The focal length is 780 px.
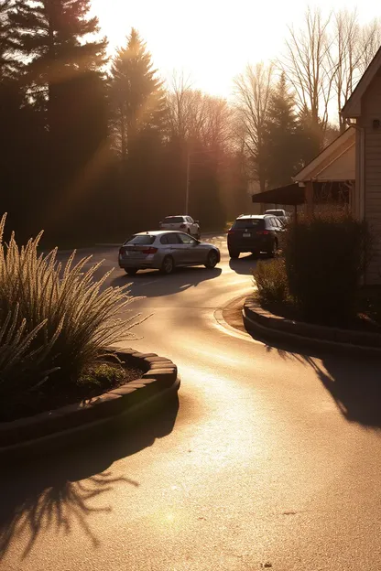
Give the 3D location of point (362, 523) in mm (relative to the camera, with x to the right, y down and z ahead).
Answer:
(1001, 1390, 4570)

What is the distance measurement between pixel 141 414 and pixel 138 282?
14.9 meters

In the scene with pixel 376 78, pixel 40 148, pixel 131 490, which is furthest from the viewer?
pixel 40 148

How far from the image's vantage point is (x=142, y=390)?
7137 millimetres

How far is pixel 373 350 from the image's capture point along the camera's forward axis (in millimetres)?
10219

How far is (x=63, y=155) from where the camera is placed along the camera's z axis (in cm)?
4647

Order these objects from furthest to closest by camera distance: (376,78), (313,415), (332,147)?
(332,147) → (376,78) → (313,415)

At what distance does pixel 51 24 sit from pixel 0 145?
10440mm

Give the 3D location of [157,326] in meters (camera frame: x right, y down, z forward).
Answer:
(-0.56, 0.70, 13.55)

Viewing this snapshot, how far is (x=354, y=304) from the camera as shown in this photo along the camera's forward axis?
1184cm

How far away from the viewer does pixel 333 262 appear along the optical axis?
11516 millimetres

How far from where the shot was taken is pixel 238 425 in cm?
688

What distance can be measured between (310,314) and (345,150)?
44.3 feet

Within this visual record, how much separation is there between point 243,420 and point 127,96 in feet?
221

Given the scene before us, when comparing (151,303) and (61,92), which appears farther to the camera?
(61,92)

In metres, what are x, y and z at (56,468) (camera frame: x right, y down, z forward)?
(-0.98, 1.34, 5.75)

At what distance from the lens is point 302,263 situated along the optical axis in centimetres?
1180

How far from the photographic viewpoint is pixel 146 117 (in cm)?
6838

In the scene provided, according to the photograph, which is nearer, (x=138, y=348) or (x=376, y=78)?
(x=138, y=348)

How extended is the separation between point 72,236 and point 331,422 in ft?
138

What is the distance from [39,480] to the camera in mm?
5473

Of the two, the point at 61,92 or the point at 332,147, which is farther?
the point at 61,92

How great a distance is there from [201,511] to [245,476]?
2.47ft
